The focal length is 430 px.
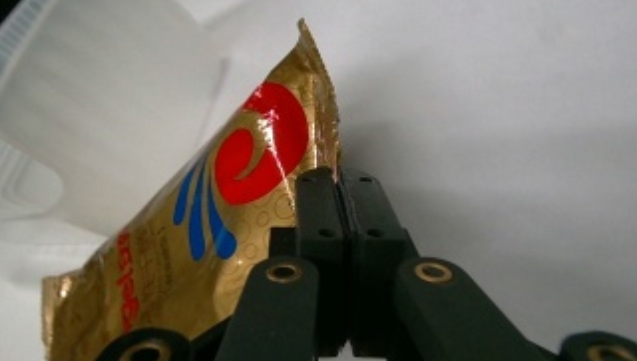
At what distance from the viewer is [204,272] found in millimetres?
131

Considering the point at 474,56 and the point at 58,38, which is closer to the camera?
the point at 474,56

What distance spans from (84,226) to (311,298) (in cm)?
16.5

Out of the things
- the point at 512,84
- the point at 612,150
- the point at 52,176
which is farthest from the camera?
the point at 52,176

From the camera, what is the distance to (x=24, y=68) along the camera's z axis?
162mm

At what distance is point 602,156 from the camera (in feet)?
0.36

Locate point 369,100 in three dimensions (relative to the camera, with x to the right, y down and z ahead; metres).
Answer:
(0.019, -0.031, 0.169)

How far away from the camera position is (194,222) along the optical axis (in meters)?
0.14

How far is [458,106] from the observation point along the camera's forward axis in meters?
0.14

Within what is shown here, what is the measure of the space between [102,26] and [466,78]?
15.6cm

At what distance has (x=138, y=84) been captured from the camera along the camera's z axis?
20.3 cm

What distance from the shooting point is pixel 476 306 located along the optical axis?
64 millimetres

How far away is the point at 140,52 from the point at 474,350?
0.20m

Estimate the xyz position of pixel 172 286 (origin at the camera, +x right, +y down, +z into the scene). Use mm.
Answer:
(-48, 34, 138)

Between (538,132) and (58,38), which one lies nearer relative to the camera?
(538,132)

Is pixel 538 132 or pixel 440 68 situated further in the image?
pixel 440 68

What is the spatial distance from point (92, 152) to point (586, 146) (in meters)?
0.18

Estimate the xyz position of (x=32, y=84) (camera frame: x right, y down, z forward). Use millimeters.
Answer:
(-112, -38, 164)

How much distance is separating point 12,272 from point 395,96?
1.114 ft

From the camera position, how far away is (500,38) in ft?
0.47

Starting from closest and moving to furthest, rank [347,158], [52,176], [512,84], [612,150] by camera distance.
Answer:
[612,150] < [512,84] < [347,158] < [52,176]

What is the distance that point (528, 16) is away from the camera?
0.465ft

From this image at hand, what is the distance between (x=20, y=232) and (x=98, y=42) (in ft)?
0.51
